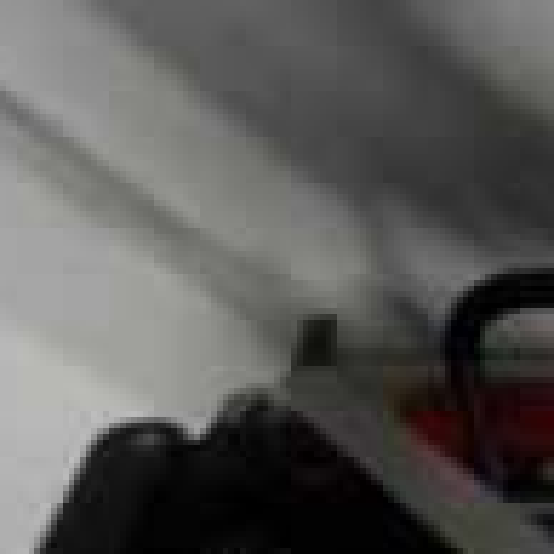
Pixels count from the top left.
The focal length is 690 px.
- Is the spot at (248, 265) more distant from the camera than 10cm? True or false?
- True.
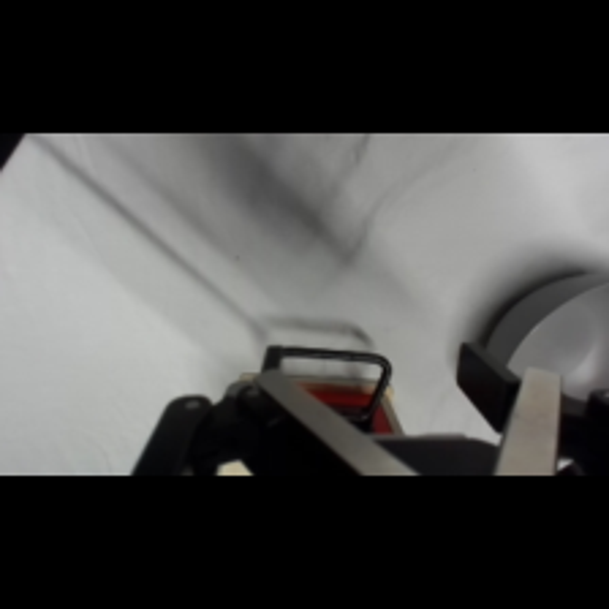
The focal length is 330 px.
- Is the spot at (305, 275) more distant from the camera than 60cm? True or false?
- False.
